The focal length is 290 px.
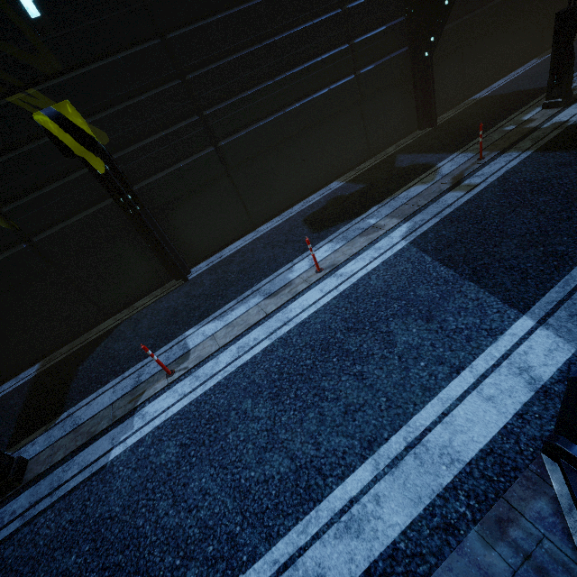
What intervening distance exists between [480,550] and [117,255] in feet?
33.9

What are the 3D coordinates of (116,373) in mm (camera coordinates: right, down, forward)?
(-4165, 2066, 6996)

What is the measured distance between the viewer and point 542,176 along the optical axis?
22.0 ft

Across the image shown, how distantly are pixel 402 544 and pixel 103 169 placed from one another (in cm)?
846

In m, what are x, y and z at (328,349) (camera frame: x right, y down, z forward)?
(0.71, 1.08, 5.12)

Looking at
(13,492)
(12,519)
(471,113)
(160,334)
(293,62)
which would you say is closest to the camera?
(12,519)

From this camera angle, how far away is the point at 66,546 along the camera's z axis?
4121mm

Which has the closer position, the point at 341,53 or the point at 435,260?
the point at 435,260

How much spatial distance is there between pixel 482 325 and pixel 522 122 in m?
9.23

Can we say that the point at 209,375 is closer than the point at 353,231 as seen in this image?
Yes

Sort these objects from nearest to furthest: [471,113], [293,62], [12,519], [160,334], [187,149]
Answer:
[12,519] → [160,334] → [187,149] → [293,62] → [471,113]

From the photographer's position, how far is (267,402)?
473cm

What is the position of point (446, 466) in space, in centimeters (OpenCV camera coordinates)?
(176, 198, 320)

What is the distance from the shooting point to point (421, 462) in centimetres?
332

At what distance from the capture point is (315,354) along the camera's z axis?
5137 millimetres

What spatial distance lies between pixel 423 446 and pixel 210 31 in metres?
10.9

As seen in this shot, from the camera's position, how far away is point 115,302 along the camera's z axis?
31.7 feet

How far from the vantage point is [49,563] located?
158 inches

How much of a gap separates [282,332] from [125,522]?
3732mm

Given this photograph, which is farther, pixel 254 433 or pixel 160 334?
pixel 160 334

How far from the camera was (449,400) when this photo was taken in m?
3.72

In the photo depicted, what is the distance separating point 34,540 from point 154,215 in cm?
789

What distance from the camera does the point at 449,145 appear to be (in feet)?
33.4
